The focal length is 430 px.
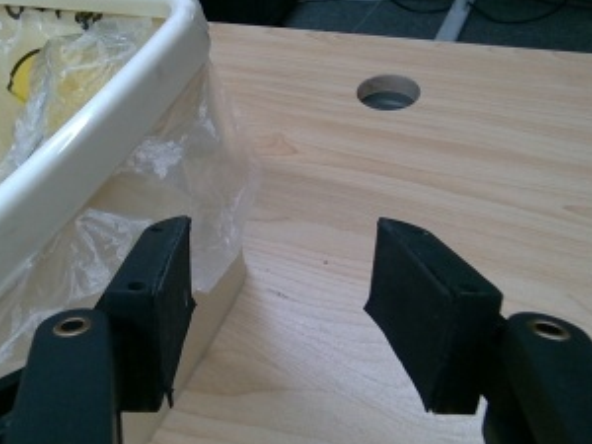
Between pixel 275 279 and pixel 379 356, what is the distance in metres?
0.07

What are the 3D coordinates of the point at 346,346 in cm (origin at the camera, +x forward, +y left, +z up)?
(22.8, -2.5, -6.5)

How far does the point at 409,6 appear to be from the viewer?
5.710 feet

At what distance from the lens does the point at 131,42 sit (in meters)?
0.17

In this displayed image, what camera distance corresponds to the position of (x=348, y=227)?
277mm

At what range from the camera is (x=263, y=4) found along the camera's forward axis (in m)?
1.52

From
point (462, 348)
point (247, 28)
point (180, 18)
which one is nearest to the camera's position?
point (462, 348)

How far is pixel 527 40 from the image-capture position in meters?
1.53

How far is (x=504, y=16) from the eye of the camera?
1.63 meters

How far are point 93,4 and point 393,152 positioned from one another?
0.22m

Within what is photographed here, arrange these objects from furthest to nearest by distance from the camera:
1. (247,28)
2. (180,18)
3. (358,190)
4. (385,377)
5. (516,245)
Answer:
(247,28)
(358,190)
(516,245)
(385,377)
(180,18)

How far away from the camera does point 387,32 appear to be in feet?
5.37

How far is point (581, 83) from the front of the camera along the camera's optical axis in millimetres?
346

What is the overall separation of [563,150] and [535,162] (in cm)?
2.2

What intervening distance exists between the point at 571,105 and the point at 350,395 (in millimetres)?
269

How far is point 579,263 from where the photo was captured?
250 mm

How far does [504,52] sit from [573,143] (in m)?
0.12

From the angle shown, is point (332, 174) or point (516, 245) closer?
point (516, 245)

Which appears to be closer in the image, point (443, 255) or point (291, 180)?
point (443, 255)

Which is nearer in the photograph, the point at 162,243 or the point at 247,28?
the point at 162,243

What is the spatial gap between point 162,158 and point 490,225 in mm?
209

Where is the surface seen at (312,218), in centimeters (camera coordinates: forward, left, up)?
(28.3, -1.0, 0.3)

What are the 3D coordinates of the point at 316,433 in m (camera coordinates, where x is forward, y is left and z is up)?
(0.202, -0.009, -0.099)
